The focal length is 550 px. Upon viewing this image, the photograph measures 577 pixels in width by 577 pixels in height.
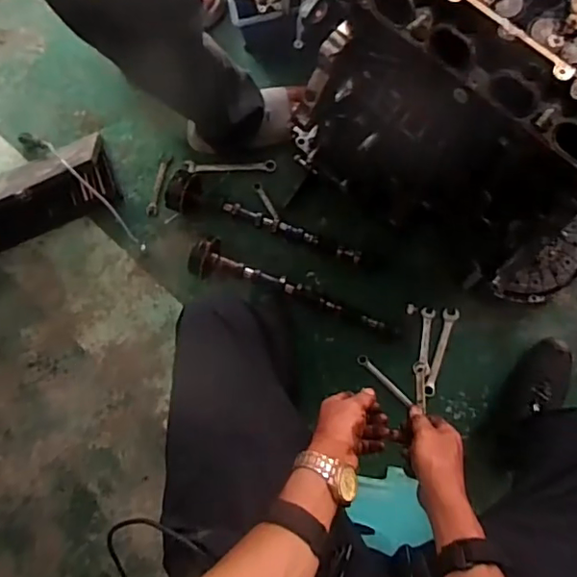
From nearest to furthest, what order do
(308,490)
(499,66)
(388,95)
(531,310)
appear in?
1. (308,490)
2. (499,66)
3. (388,95)
4. (531,310)

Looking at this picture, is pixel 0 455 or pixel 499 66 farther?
pixel 0 455

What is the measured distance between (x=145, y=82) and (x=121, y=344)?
0.534 meters

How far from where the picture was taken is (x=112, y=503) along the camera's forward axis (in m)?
1.089

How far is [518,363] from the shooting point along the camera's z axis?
1.013m

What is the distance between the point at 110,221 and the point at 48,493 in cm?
56.8

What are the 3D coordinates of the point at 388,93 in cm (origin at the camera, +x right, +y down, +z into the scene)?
(14.9, -29.1, 82.4)

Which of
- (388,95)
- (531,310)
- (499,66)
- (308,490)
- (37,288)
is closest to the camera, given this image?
(308,490)

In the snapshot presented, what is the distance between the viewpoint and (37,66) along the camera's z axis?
1.298 m

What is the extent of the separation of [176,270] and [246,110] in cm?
35.9

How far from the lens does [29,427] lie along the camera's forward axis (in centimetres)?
112.5

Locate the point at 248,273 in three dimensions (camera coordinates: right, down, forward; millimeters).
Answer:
(-79, -29, 1087)

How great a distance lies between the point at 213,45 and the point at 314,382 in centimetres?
63.5

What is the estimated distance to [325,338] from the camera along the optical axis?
108.9 cm

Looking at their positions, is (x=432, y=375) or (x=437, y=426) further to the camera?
(x=432, y=375)

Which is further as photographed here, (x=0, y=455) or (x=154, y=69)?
(x=0, y=455)

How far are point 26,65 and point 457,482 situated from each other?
1.295 metres

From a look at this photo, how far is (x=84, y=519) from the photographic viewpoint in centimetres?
108.8

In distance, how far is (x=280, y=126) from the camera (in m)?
1.117

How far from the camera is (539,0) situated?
1.976 ft

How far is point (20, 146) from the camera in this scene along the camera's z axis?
4.048ft

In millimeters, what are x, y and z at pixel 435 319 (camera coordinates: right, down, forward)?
(288, 61, 1083)

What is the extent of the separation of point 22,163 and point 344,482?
1042mm
